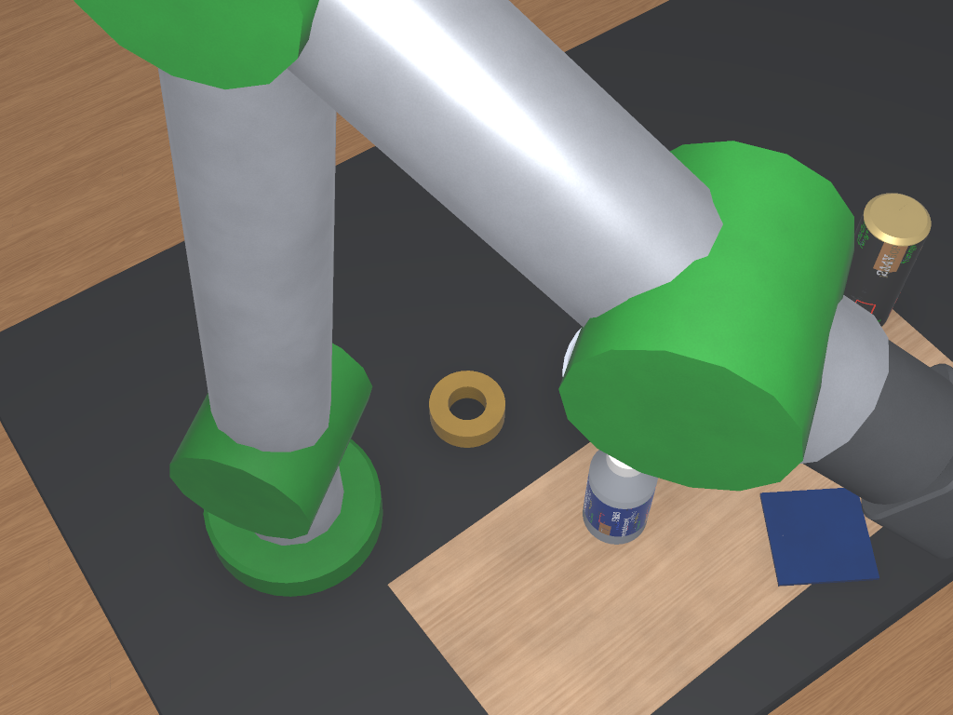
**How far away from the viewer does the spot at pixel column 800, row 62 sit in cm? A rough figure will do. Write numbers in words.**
One hundred thirty centimetres.

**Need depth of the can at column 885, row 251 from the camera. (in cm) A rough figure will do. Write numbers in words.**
One hundred three centimetres.

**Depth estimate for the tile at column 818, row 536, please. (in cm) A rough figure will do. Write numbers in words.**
One hundred three centimetres.

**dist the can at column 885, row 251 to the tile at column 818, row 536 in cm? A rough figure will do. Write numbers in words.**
Twenty-three centimetres.

